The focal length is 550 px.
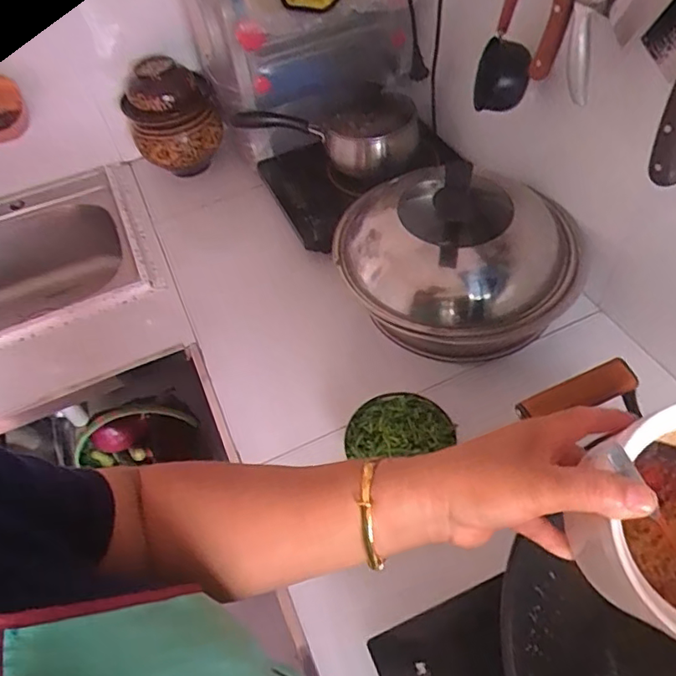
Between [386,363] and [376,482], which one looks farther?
[386,363]

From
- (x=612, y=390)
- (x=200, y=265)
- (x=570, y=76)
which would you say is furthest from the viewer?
(x=200, y=265)

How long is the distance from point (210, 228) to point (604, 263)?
856 millimetres

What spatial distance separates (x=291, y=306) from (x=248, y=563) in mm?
1183

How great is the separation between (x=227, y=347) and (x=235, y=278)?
32.7cm

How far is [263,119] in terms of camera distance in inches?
40.35

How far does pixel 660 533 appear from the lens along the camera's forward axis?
32.6 centimetres

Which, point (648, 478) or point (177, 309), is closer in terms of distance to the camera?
point (648, 478)

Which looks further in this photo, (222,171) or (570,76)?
(222,171)

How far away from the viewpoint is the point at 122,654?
0.689 feet

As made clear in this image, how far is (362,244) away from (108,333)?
1158 mm

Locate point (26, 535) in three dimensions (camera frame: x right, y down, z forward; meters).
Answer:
(-0.171, 0.108, 0.303)

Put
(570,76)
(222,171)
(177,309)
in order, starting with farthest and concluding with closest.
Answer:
(177,309) > (222,171) > (570,76)

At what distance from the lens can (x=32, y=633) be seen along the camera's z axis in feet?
0.631

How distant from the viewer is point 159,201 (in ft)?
4.280

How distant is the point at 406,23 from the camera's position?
100.4cm

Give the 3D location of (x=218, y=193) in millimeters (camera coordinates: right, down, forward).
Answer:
(-248, -301, 1151)

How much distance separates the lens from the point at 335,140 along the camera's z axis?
99.6 centimetres

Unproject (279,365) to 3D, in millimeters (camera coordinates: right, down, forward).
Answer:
(-177, 83, 1682)

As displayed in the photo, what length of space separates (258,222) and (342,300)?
31.5cm

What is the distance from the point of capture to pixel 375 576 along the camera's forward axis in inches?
22.80

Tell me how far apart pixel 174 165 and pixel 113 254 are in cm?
27.2

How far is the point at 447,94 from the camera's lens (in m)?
1.061
